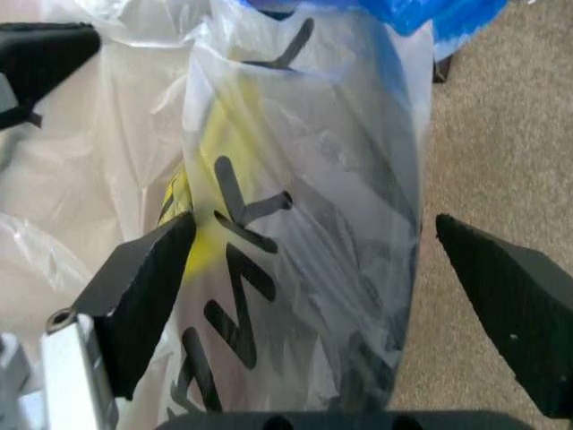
Question: Tell me the distance from the viewpoint to the surface at column 486, row 67. Reply in plain English.
Answer: 13.2 inches.

Question: How far off is the surface at column 535, row 112 from the surface at column 556, row 37? Reply in plain English.
Answer: My estimate is 2.8 inches.

Question: Checking: how far is the surface at column 492, row 191 from the surface at column 551, row 37? Reply in plain English.
Answer: ~5.8 inches

Question: I need to know if the surface at column 523, row 47 is closer than 9.4 inches to the camera. Write 1 for yes and 0 for no.
Answer: 0

Question: Can you estimate how far the surface at column 486, row 67 is from the surface at column 447, row 335? Reply in plain English.
Answer: It's about 9.2 inches.

